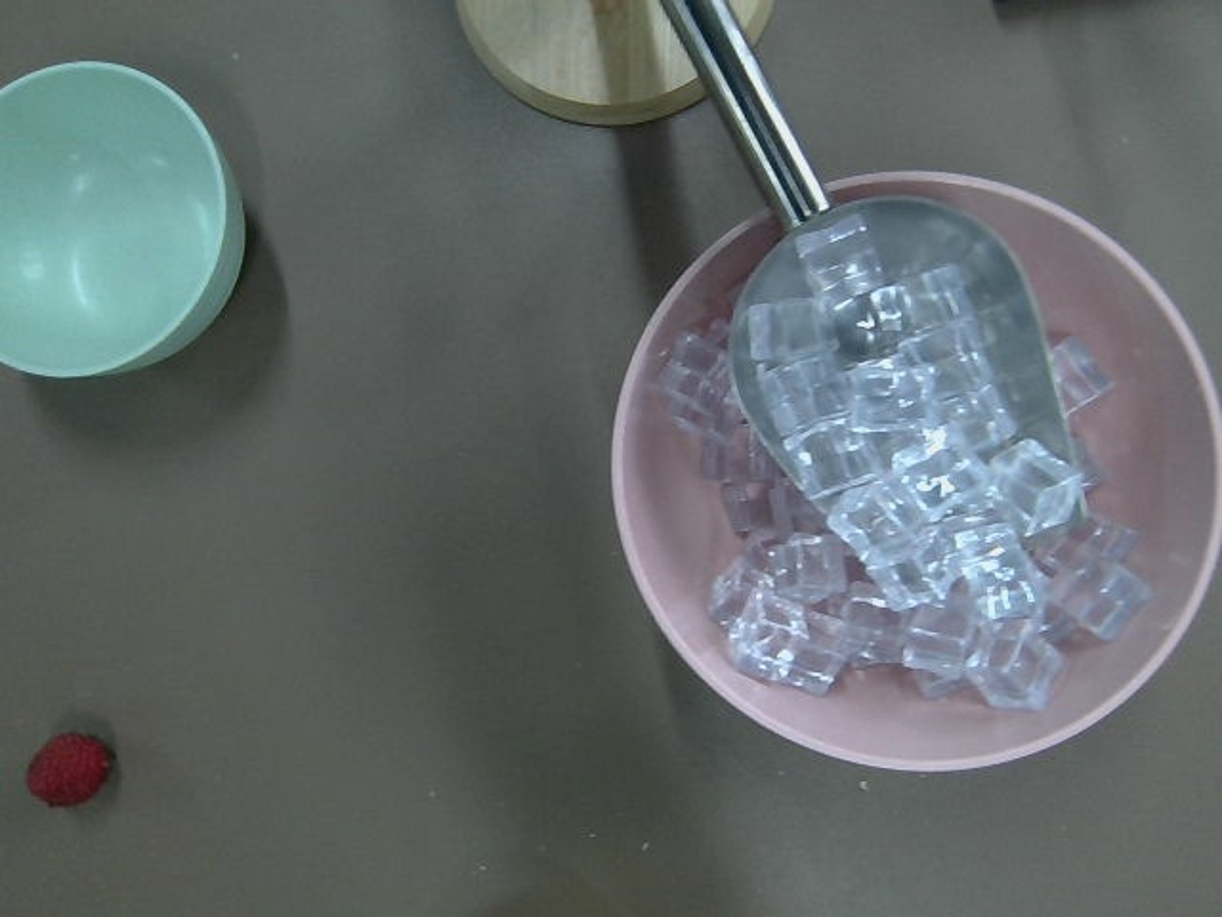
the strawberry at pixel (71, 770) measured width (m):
0.03
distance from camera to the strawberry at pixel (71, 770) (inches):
15
